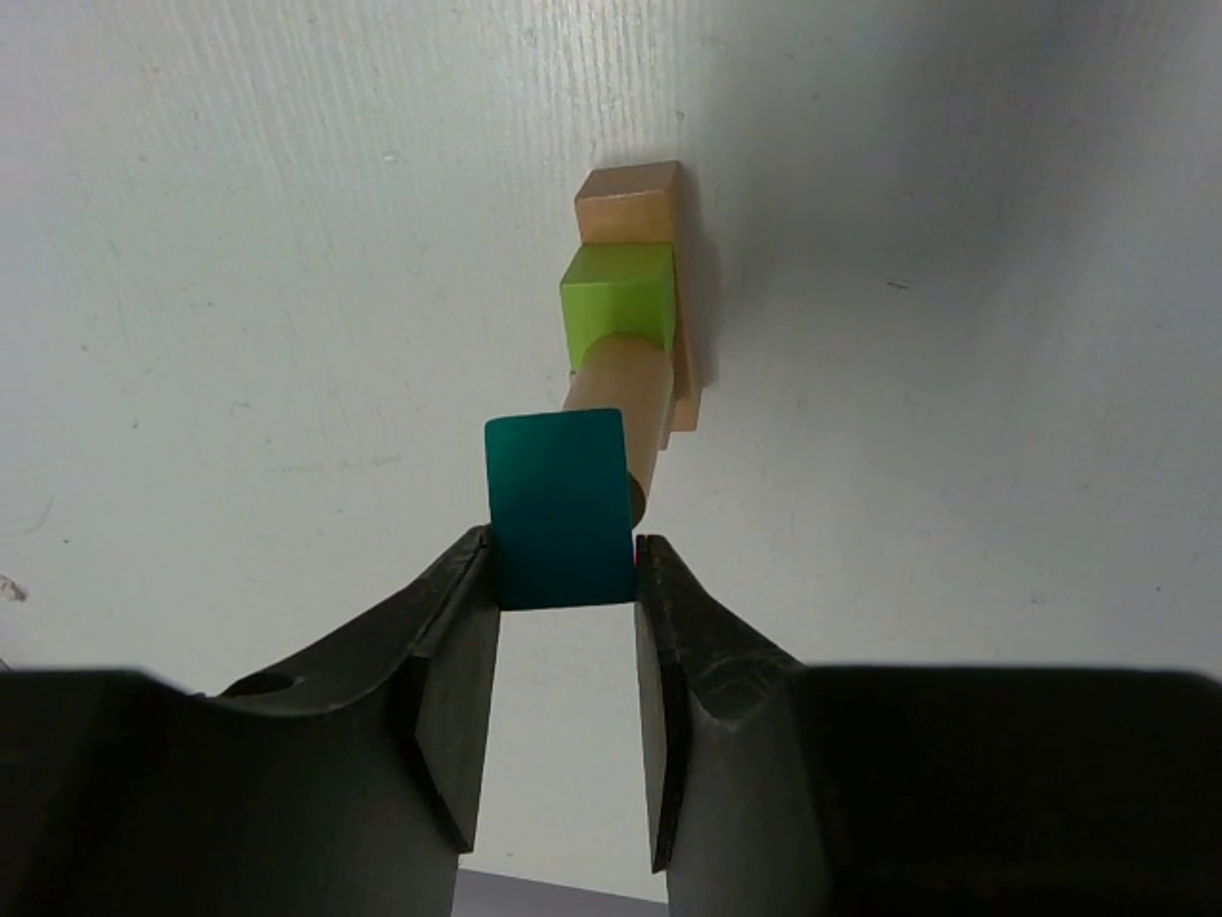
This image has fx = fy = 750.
In image coordinates, must the lime-green block near (617, 287) move up or down to reach the teal block near (558, 467)?
down
how far and which way, in camera directions (left/right, up/down, forward/back), is the tan cylinder near (625, 373) from the lime-green block near (617, 287)?
right: 0.2 cm; down: 2.1 cm; back: 0.6 cm
Does the teal block near (558, 467) measure less than 5.8 cm in width? Write 1 for yes and 0 for no.
1
